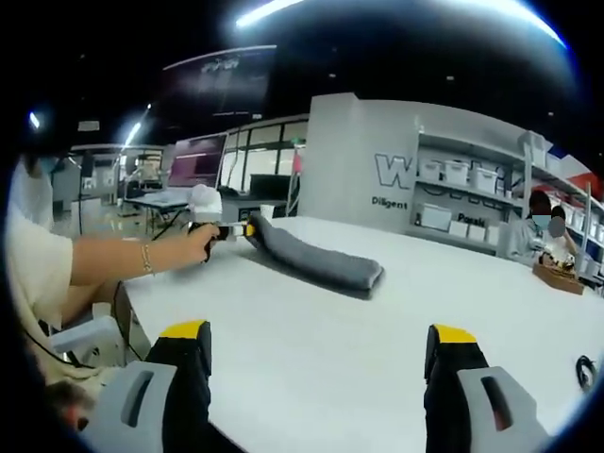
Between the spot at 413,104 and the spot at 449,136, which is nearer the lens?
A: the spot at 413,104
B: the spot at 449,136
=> B
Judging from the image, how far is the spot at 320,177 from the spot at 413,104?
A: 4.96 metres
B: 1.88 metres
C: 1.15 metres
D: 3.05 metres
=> B
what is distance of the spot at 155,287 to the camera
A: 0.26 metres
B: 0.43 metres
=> A
